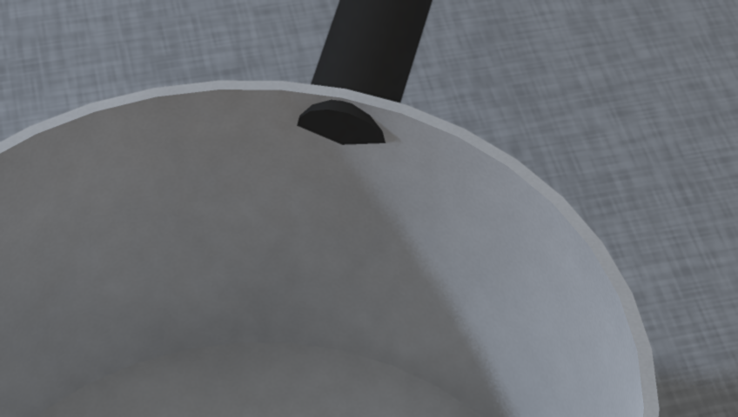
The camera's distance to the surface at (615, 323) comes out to thirty-nine centimetres.
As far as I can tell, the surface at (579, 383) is forty-two centimetres from the camera.
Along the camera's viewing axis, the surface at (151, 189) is forty-four centimetres out.
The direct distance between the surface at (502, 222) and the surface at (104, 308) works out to eleven centimetres.
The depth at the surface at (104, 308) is forty-seven centimetres.
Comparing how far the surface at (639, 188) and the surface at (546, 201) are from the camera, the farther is the surface at (639, 188).
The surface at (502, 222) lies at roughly forty-two centimetres from the camera.
